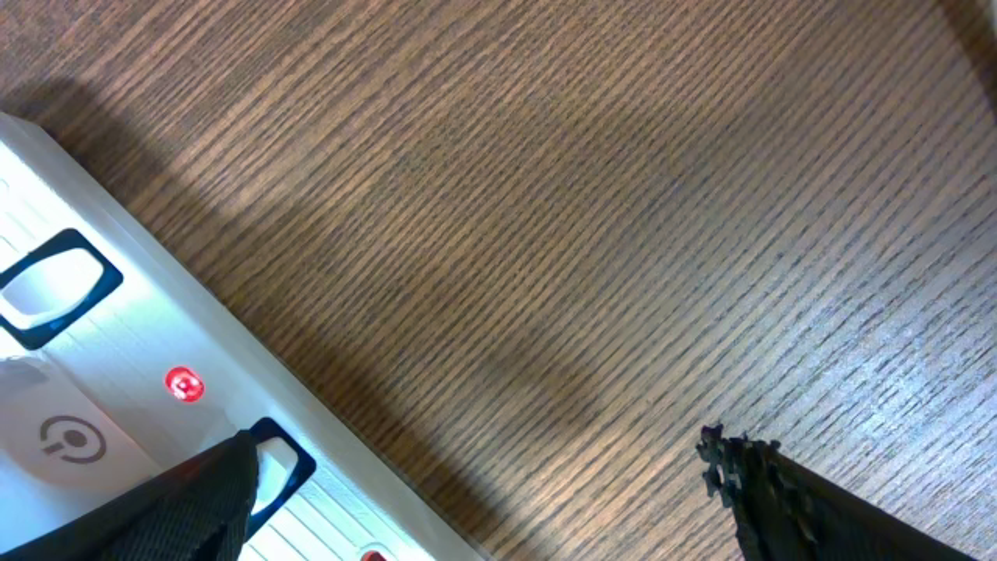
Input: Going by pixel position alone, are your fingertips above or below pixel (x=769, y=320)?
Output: below
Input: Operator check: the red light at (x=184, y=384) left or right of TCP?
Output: left
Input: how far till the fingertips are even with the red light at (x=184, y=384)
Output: approx. 10 millimeters
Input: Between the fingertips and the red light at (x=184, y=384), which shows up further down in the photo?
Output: the fingertips
